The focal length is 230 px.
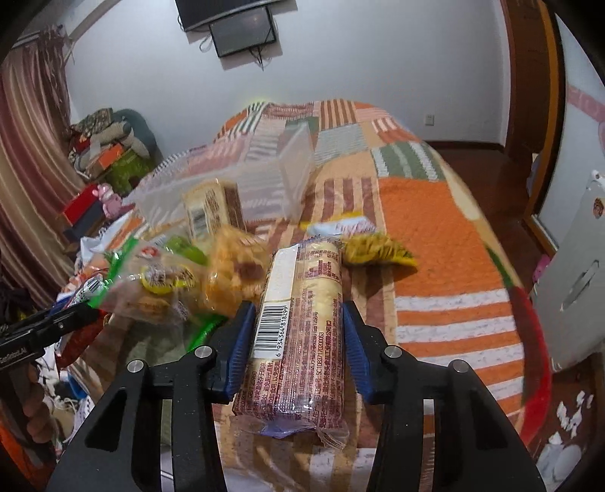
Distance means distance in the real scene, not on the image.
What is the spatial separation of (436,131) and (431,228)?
183.2 cm

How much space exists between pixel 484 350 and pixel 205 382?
0.525ft

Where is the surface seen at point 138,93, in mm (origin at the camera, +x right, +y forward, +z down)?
(-1218, 1184, -1222)

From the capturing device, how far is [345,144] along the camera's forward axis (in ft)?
1.634

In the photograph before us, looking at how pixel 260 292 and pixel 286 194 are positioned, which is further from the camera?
pixel 286 194

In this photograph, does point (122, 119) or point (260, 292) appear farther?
point (122, 119)

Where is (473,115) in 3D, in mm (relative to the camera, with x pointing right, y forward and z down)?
(1466, 1257, -1114)

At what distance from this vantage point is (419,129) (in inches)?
57.11

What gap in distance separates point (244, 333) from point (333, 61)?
1.675m

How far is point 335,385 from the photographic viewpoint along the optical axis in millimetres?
80

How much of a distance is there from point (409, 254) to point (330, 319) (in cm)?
10.5

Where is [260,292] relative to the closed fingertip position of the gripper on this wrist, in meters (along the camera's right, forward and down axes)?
(-0.024, 0.020, -0.010)

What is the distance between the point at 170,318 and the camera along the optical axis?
5.47 inches

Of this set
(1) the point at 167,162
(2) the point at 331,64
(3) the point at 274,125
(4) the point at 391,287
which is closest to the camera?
(4) the point at 391,287

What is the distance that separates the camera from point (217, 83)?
1.244 m

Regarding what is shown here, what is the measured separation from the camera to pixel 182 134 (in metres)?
1.498

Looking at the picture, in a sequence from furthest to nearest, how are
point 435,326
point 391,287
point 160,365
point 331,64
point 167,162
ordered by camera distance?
point 331,64 → point 167,162 → point 391,287 → point 435,326 → point 160,365

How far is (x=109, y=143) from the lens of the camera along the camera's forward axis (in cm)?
120.7

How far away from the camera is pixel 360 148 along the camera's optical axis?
0.441 meters

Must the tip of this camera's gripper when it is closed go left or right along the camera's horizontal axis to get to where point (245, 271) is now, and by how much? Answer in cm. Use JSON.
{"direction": "left", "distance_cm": 3.5}

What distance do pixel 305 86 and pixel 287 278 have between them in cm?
161.9

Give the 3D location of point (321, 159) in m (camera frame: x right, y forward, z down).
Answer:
(0.053, 0.464, -0.192)

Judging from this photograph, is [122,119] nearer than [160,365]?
No

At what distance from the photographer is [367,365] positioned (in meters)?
0.072

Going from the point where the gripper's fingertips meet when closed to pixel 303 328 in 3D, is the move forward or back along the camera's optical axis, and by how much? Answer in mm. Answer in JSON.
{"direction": "back", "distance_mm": 31}

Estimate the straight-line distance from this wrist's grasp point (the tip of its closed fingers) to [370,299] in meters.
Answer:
0.060

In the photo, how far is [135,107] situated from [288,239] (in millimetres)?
1983
